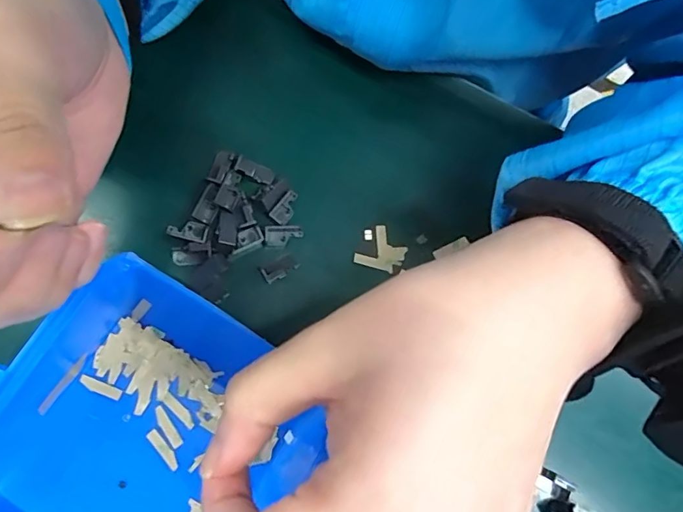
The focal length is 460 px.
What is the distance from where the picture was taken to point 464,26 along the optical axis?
22.8 centimetres

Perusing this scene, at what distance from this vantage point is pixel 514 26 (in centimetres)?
23.0

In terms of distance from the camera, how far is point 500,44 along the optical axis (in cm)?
24.1

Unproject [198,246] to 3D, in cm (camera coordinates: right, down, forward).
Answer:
(-7.6, -0.5, 23.3)

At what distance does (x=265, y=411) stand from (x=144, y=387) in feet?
0.396

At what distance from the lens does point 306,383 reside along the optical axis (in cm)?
13.2

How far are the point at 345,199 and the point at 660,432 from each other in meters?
0.176

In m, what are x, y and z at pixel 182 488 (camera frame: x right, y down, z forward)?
(-0.079, 0.113, 0.221)

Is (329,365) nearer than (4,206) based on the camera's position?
No

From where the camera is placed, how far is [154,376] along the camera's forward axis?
0.737 feet

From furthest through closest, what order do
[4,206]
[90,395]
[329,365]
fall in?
1. [90,395]
2. [329,365]
3. [4,206]

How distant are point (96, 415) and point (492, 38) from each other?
0.272 meters

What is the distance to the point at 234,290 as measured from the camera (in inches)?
9.46

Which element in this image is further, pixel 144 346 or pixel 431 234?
pixel 431 234

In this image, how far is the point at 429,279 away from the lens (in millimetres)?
144

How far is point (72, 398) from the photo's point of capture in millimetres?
214

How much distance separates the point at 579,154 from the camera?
0.609 feet

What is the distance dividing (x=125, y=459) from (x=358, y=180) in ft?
0.640

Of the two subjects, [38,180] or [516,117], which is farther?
[516,117]

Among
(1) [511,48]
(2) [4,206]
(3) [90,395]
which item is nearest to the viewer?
(2) [4,206]

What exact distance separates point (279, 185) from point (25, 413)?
0.551 ft

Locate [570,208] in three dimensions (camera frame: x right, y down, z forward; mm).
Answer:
(71, -15, 155)

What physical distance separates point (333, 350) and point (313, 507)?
40 mm
